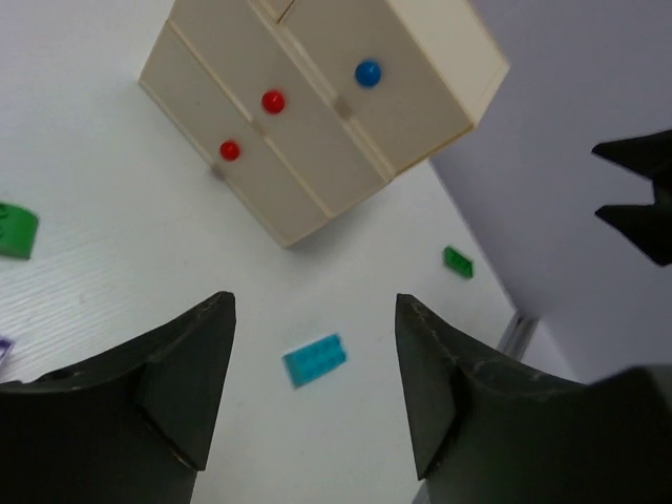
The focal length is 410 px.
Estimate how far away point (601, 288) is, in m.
0.720
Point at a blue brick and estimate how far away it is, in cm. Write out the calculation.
Position in the image: (309, 362)
Edges: (309, 345), (322, 375)
Size in the image = √((322 − 309)² + (375 − 345)²) = 33 px
True size ≈ 3.2 cm
Distance from the camera = focal length × true size / size in the image = 410 × 3.2 / 33 = 39.8 cm
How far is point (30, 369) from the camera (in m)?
0.274
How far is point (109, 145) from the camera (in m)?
0.366
